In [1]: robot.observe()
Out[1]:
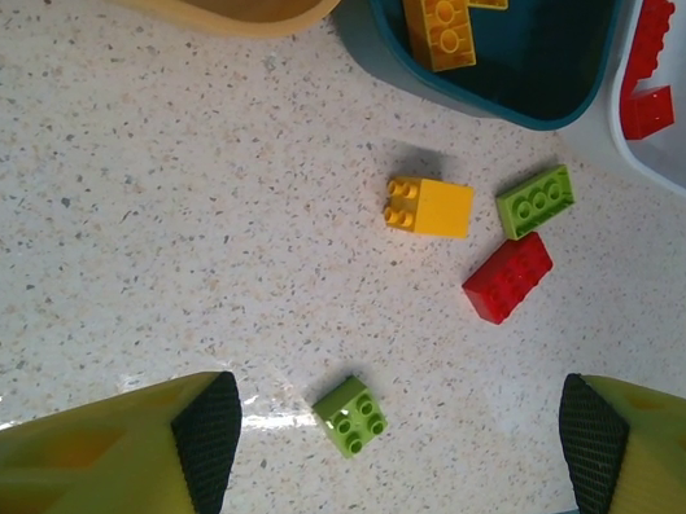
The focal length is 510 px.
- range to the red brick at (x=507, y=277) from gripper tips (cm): 25.8
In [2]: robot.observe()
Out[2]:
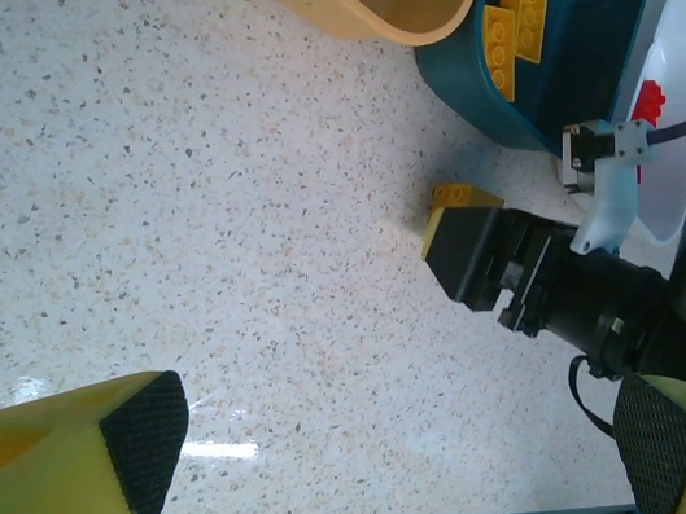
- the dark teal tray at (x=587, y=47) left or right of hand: right
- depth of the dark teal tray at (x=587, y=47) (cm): 40.4
